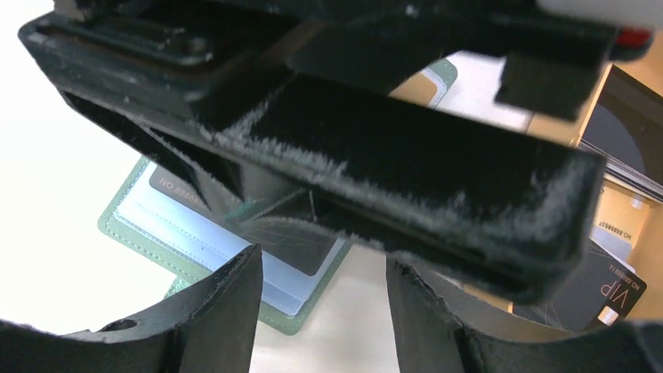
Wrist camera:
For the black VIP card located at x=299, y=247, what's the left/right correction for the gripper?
left 0.5 in

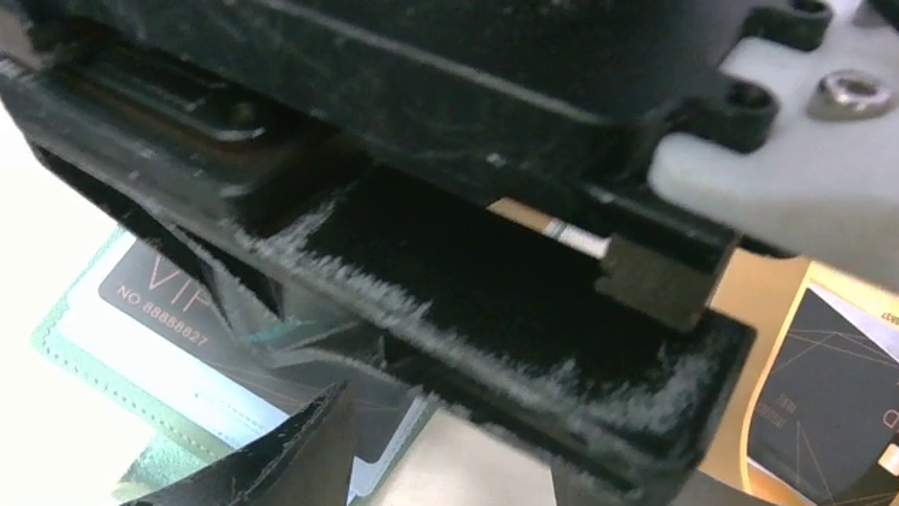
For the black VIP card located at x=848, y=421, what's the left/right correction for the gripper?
right 5.2 in

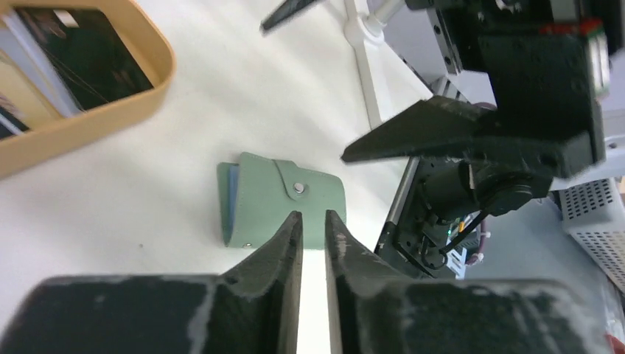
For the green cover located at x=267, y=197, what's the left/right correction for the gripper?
left 1.5 in

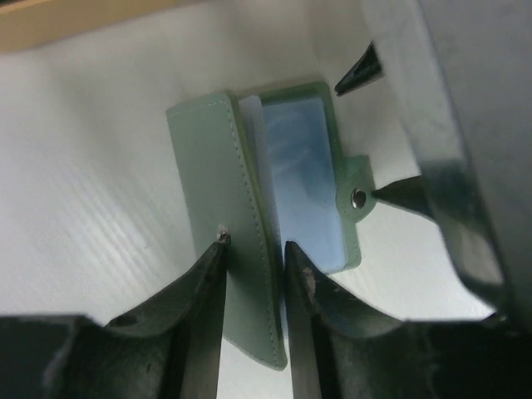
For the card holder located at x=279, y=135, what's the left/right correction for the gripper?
right 0.5 in

